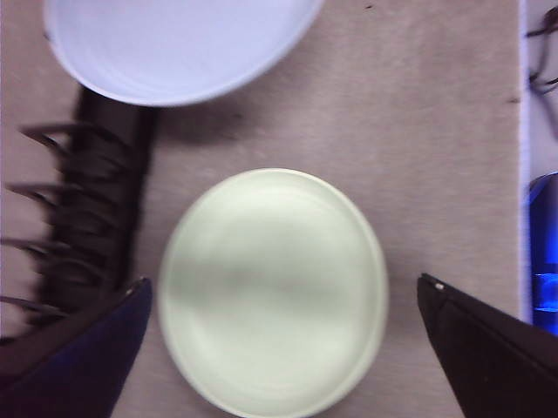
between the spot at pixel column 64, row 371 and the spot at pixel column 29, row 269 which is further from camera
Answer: spot at pixel column 29, row 269
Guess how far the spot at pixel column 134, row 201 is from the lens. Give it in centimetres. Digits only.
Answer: 42.2
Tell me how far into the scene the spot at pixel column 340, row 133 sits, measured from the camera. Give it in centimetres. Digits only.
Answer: 35.7
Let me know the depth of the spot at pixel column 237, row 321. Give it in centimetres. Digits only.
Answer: 35.1
